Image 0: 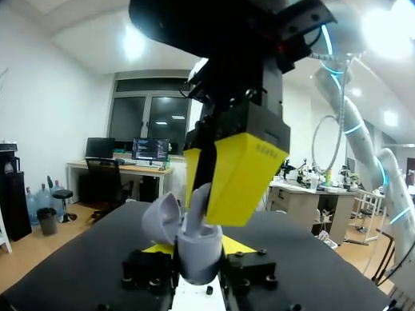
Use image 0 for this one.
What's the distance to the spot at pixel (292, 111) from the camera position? 2.77 metres
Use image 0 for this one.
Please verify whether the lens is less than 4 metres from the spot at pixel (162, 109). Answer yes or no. yes
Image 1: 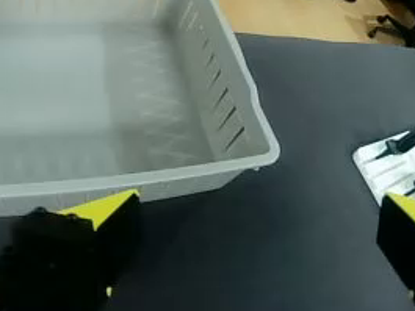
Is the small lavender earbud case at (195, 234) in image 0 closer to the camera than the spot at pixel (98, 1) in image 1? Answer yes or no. yes
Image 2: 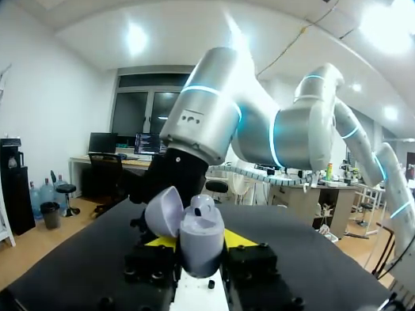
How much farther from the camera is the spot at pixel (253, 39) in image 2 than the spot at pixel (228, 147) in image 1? 1.52 metres
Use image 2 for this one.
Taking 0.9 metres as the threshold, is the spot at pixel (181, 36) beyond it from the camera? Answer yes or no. yes
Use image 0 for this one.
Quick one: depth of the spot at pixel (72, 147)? 2.10 metres
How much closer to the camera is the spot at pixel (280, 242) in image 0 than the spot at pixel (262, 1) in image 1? 1.43 metres
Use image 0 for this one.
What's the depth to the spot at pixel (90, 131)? 2.57 metres
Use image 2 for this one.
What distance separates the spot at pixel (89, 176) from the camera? 2.33 metres
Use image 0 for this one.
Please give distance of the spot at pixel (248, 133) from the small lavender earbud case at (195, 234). 0.05 metres
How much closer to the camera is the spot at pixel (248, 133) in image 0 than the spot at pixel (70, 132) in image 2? 1.93 metres
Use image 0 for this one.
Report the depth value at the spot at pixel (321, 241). 0.37 metres
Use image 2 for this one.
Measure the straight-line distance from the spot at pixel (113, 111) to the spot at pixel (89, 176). 1.45 metres
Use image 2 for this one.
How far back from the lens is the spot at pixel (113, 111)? 3.00 metres
